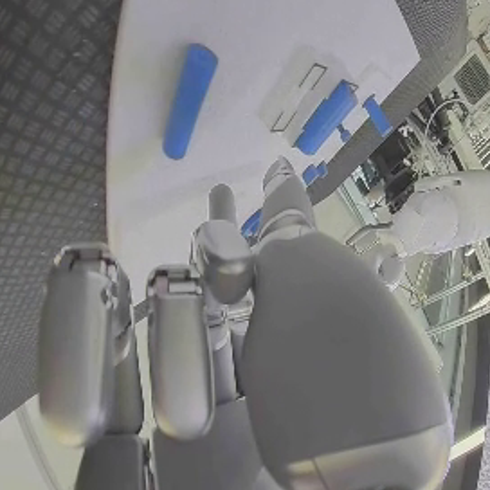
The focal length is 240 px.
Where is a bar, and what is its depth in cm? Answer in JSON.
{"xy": [190, 99], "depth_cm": 9.9}
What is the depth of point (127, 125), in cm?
11.0
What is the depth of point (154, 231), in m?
0.215
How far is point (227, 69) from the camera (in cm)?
12.7
